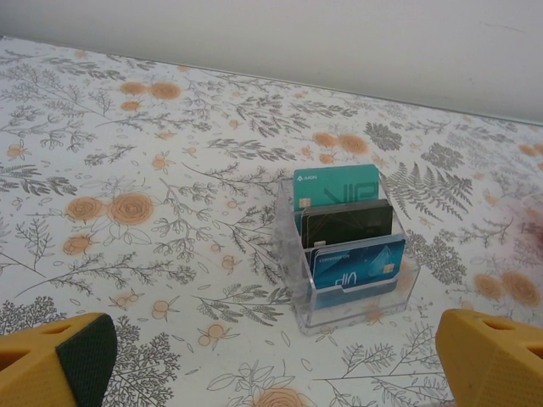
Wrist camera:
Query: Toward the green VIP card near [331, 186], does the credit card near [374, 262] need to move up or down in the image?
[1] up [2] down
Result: [1] up
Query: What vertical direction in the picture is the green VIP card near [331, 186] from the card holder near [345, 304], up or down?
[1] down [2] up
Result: [2] up
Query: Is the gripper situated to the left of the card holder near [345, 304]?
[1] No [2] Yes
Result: [2] Yes
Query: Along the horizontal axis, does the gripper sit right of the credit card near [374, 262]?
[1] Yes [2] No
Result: [2] No
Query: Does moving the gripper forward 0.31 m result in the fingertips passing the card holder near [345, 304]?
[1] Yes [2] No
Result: [1] Yes
